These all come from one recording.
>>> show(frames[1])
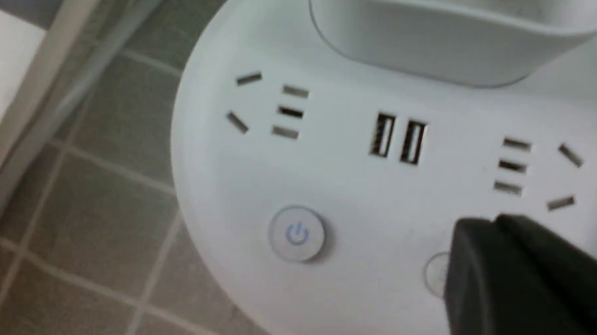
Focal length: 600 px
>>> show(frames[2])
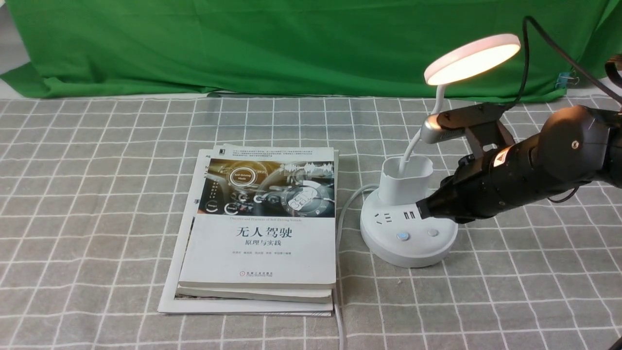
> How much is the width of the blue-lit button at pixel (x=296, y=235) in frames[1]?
Approximately 16 millimetres.
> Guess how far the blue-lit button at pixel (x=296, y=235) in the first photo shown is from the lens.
Approximately 169 millimetres.
